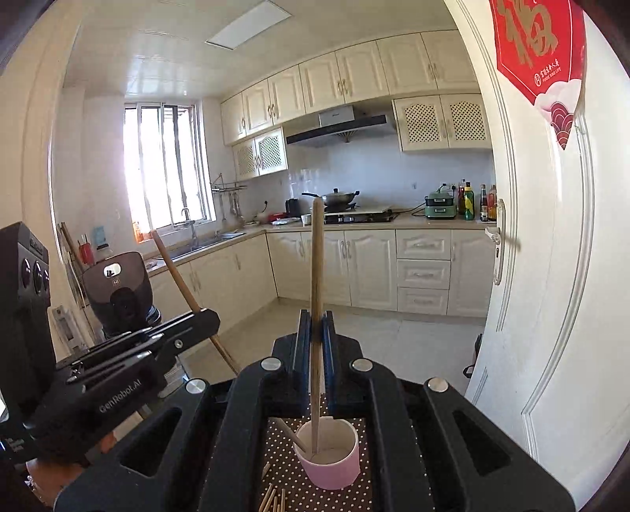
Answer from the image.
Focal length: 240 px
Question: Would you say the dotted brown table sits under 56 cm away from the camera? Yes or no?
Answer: yes

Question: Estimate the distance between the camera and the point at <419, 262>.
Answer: about 152 cm

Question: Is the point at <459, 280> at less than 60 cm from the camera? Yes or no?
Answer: no

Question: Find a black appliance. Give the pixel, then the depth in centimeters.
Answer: <118, 292>, 60 cm

